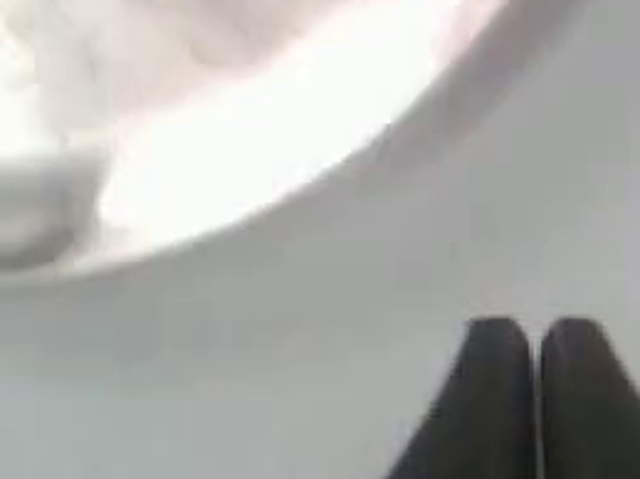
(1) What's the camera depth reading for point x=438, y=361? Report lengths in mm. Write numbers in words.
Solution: Two hundred thirty-four millimetres
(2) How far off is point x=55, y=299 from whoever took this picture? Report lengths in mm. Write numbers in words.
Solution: Two hundred fifty-four millimetres
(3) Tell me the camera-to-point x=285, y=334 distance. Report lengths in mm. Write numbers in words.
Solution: Two hundred forty-two millimetres
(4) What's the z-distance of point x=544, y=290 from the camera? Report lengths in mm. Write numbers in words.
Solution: Two hundred twenty-six millimetres
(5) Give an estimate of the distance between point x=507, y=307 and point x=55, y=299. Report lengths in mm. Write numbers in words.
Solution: Ninety millimetres
